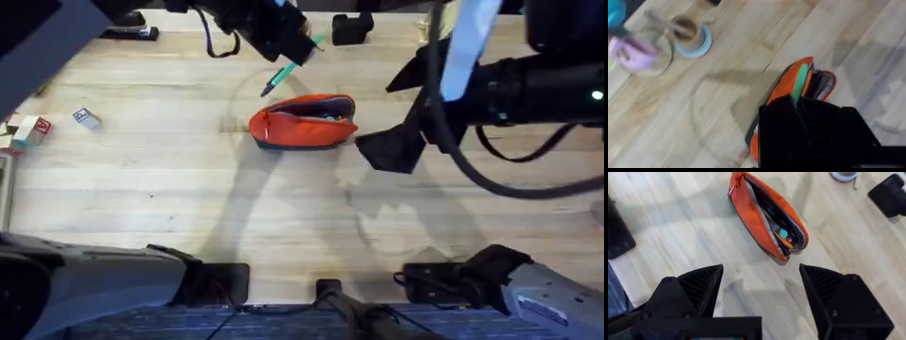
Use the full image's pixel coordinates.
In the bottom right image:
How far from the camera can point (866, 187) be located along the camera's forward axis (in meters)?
0.455

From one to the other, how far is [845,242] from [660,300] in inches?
16.90

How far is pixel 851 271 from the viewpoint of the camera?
0.423 metres

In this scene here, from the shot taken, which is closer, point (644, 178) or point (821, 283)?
point (821, 283)

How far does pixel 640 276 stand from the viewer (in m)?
0.394

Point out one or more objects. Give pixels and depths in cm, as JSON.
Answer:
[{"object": "bag", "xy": [752, 223], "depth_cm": 36.1}]

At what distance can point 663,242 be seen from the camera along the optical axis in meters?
0.407

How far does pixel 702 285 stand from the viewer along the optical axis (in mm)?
145

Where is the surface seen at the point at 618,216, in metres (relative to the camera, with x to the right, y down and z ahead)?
(-0.332, -0.087, 0.400)

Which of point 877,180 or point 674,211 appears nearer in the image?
point 674,211

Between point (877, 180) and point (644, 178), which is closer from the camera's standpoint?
point (644, 178)

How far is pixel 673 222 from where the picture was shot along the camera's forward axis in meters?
0.415

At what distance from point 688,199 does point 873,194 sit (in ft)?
1.546

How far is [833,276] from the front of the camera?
146 mm

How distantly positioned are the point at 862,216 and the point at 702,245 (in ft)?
1.363

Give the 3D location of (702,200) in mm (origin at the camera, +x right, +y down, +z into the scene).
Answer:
(-143, -132, 426)

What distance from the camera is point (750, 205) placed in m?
0.350

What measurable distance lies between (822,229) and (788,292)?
17.9 centimetres
